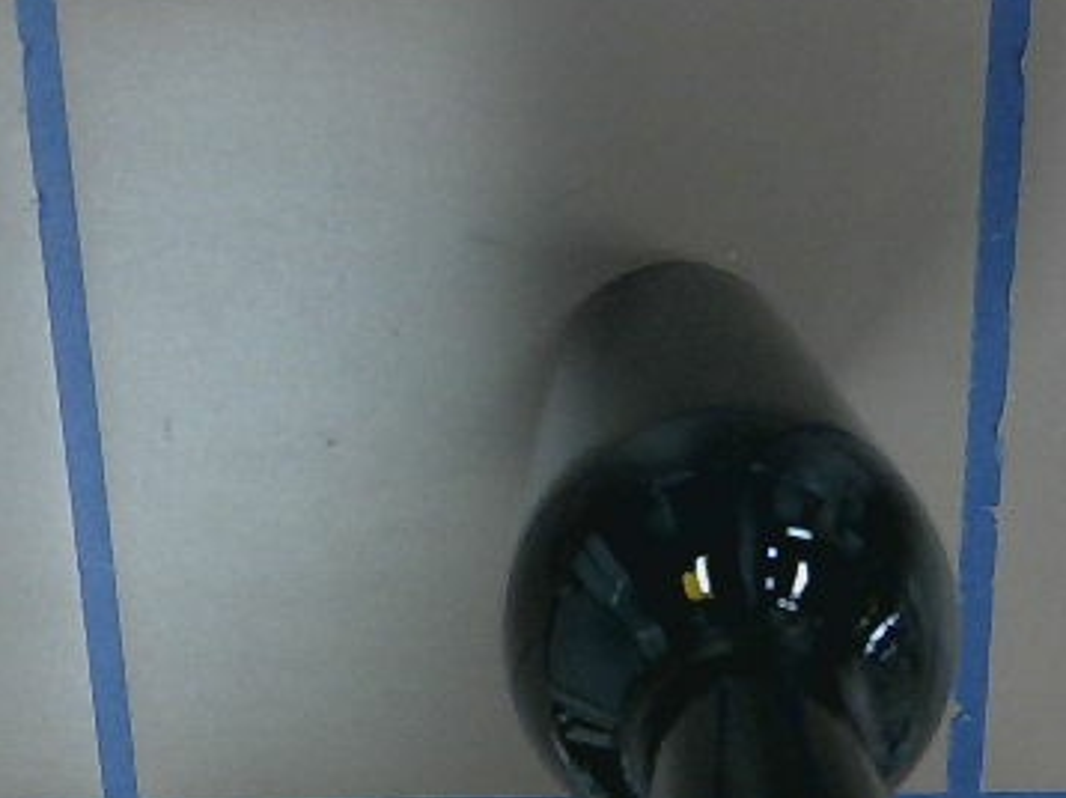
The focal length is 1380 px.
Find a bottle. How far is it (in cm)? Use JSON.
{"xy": [728, 597], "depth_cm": 19.3}
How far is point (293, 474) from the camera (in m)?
0.372
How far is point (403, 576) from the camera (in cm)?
37.9
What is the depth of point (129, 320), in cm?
36.2
